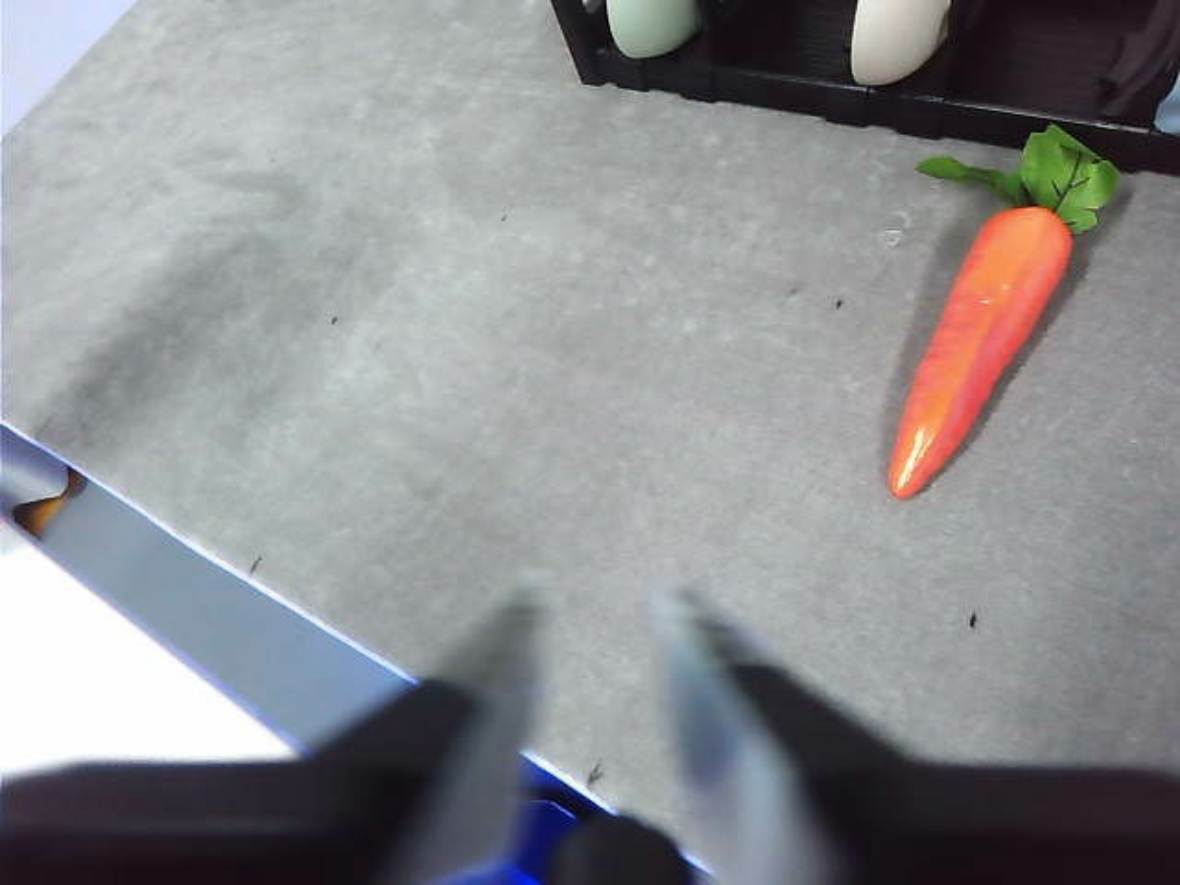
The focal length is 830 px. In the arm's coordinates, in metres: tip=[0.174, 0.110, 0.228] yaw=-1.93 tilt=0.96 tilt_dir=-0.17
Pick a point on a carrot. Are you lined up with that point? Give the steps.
Carrot: at (1059, 188)
Spot straight below the gripper: (747, 811)
Gap right in the image ~ 0.165 m
Gap up in the image ~ 0.247 m
Image right, in the arm's axes = (cos(yaw), sin(yaw)) = (cos(-1.93), sin(-1.93)) = (-0.352, -0.936)
Image up, in the arm's axes = (-sin(yaw), cos(yaw)) = (0.936, -0.352)
Move = gap right * image right + gap up * image up = 0.165 * (-0.352, -0.936) + 0.247 * (0.936, -0.352) = (0.173, -0.241) m
Target = tip + move = (0.174, 0.110) + (0.173, -0.241) = (0.347, -0.131) m
Length of the move = sqrt(0.173**2 + (-0.241)**2) = 0.297 m
Lined up (within 0.02 m)? 0.297 >= 0.02, so no
